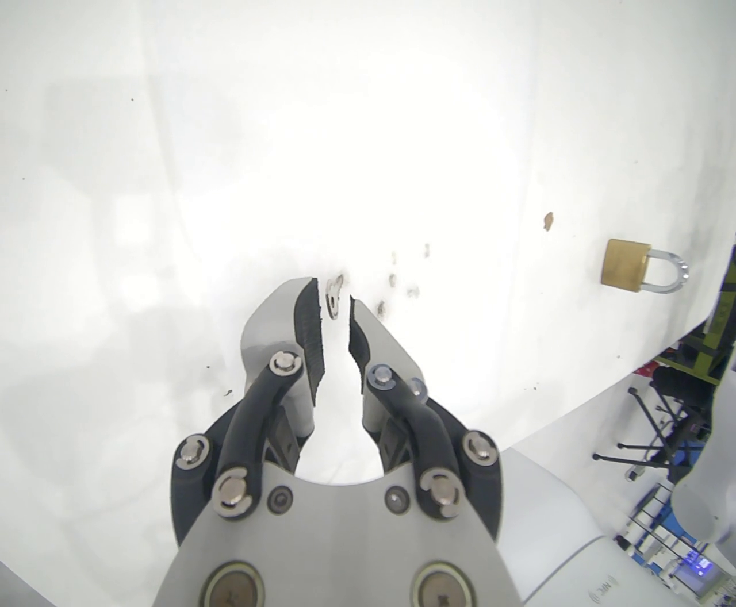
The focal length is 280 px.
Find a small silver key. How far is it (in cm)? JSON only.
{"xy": [334, 295], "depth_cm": 15.5}
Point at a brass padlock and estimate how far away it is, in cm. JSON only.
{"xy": [627, 265], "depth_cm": 23.7}
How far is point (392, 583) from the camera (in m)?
0.046
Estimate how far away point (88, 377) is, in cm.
12.5
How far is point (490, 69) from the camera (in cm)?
14.8
